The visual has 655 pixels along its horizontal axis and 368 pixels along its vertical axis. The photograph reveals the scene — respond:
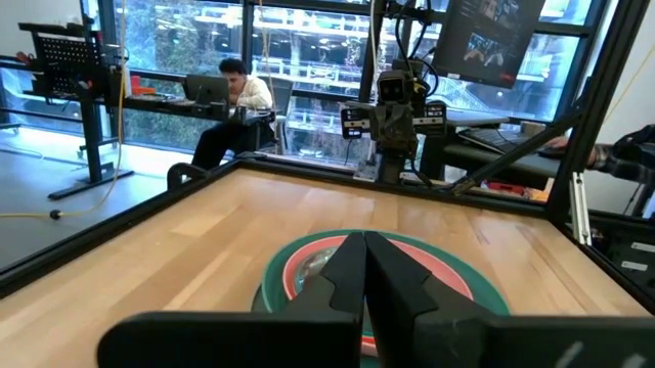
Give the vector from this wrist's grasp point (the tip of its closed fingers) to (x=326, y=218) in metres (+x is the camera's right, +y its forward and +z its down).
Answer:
(-0.016, 0.494, 0.036)

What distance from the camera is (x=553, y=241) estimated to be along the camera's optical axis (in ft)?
2.03

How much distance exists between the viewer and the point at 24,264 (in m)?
0.36

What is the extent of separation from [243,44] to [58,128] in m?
2.40

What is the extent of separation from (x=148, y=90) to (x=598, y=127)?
2.74 meters

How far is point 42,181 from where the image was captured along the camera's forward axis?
2834 mm

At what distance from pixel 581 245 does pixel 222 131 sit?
7.607 feet

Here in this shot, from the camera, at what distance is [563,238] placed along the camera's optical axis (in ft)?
2.09

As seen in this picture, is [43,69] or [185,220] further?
[43,69]

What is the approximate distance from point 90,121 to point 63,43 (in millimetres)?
838

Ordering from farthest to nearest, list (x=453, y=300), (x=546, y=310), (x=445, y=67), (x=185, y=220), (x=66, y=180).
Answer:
(x=66, y=180) > (x=445, y=67) > (x=185, y=220) > (x=546, y=310) > (x=453, y=300)

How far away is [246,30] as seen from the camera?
2.98m

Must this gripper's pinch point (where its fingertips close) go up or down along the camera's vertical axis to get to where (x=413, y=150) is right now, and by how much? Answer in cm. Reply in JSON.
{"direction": "up", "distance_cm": 9.7}

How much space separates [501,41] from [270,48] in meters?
2.37

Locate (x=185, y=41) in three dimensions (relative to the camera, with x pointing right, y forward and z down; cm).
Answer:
(-136.9, 311.4, -138.7)

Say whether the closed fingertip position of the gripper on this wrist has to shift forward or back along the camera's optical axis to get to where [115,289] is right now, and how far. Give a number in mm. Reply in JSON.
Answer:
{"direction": "forward", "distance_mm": 249}

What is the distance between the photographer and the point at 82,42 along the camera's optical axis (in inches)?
81.48

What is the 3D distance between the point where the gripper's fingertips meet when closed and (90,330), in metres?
0.32

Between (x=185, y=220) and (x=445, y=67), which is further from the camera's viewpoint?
(x=445, y=67)

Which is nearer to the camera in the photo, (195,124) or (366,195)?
(366,195)

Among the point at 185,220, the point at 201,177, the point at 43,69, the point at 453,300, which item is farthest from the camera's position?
the point at 43,69

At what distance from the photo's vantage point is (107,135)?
335.8 cm

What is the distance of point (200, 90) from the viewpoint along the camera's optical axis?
7.905ft

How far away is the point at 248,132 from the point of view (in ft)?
8.10

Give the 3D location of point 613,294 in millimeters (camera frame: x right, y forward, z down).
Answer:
(401, 464, 152)

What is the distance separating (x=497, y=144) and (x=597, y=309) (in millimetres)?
665

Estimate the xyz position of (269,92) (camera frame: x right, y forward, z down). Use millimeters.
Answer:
(-532, 2905, -836)
